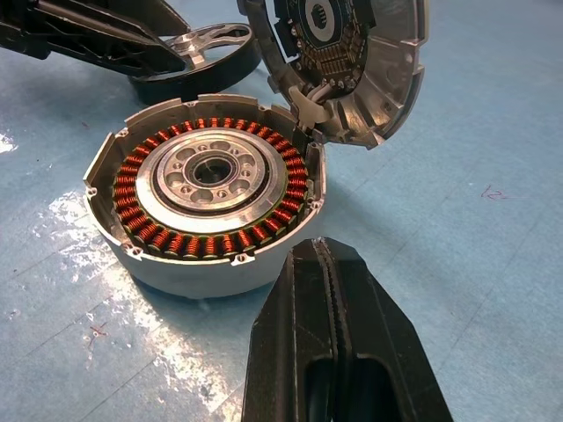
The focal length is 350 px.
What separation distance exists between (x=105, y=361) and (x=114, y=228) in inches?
1.94

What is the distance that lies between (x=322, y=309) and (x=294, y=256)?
1.9 cm

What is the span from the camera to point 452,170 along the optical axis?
0.629 feet

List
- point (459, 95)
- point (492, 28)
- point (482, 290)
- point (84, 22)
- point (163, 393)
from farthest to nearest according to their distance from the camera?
1. point (492, 28)
2. point (459, 95)
3. point (84, 22)
4. point (482, 290)
5. point (163, 393)

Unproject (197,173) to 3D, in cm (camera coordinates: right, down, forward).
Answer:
(-3.4, -1.6, 15.0)

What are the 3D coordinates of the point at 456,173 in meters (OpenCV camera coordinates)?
(0.098, -0.021, 0.190)

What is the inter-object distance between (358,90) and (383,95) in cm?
1.3

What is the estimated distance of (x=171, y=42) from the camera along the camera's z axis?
0.227 meters

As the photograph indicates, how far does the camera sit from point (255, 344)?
6.5 centimetres

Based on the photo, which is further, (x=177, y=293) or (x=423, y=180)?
(x=423, y=180)

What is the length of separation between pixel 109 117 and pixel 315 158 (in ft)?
0.453

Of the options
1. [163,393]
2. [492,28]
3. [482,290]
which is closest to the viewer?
[163,393]

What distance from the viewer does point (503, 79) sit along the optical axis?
25.2cm

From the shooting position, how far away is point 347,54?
0.384 ft

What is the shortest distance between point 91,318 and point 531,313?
177 mm

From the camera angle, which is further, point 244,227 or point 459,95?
point 459,95

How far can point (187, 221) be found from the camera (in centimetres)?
13.1

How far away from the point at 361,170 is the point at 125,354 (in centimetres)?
14.1

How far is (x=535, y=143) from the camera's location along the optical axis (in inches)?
8.17

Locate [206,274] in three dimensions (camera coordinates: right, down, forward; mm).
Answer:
(-24, 21, 116)

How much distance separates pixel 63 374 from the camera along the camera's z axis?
12.2 cm

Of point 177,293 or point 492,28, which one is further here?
point 492,28

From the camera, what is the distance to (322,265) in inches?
3.20
